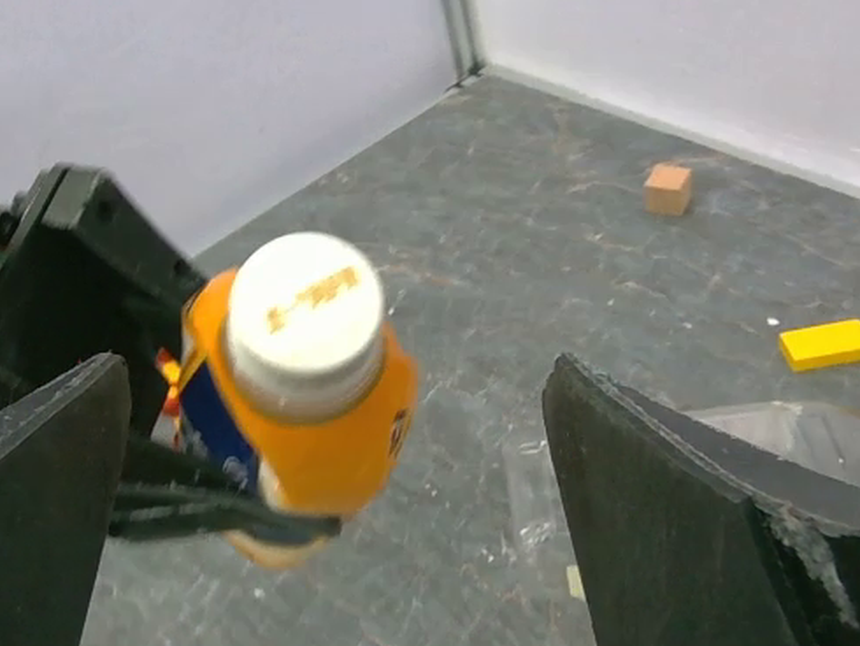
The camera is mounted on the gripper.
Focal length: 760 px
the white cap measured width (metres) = 0.029
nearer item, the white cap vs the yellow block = white cap
